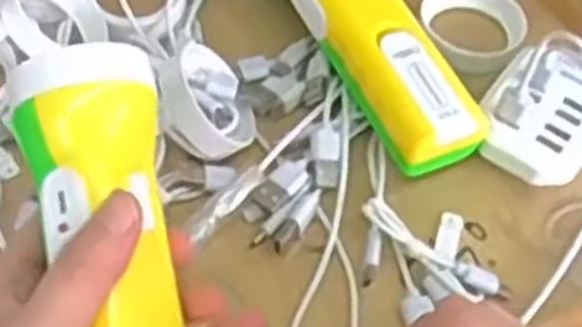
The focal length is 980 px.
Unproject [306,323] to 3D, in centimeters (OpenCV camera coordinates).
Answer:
(0.6, 6.6, 40.8)

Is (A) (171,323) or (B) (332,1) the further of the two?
(B) (332,1)

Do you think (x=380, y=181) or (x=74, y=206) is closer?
(x=74, y=206)

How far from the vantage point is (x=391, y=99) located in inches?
17.11

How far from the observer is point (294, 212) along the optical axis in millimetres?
428

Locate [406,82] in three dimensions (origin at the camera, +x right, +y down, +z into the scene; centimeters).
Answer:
(5.1, -3.6, 43.5)

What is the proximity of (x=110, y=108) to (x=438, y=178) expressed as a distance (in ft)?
0.59

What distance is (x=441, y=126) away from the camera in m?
0.42

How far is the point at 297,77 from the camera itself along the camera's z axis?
0.48m

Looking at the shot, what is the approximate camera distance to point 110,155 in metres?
0.33

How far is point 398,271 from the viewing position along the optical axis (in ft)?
1.40

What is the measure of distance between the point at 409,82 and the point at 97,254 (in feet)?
0.61

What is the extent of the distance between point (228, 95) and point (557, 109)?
151mm

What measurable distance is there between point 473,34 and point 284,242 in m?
0.17

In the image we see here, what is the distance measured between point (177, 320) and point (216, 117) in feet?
0.46

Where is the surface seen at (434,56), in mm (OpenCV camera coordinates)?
(64, -49, 447)

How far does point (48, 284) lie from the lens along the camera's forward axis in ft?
0.99

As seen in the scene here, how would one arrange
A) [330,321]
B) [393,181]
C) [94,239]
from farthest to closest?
[393,181]
[330,321]
[94,239]

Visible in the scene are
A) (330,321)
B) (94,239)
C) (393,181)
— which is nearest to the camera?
(94,239)

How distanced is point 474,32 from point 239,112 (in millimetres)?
146

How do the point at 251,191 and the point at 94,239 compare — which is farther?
the point at 251,191

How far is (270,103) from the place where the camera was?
1.543ft

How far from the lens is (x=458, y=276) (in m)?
0.42
